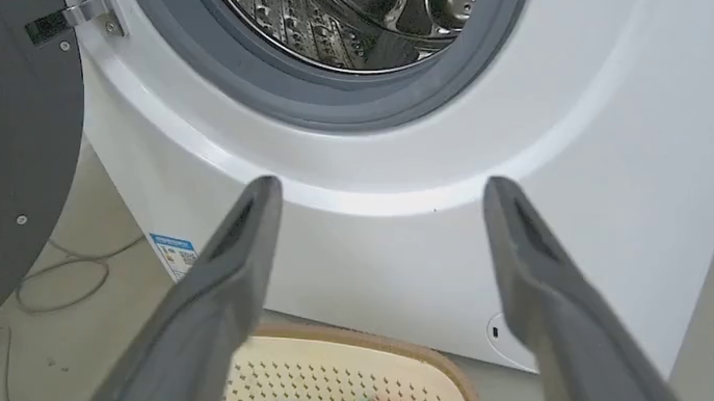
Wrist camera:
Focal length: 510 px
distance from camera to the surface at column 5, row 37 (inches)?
Approximately 15.3 in.
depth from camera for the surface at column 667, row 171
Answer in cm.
Estimated at 33.2 cm.
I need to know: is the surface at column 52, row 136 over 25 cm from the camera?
Yes
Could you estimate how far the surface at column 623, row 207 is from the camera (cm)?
Close to 36.4 cm.
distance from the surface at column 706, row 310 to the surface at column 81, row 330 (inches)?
I'd say 32.9 in.
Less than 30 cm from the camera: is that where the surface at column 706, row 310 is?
No
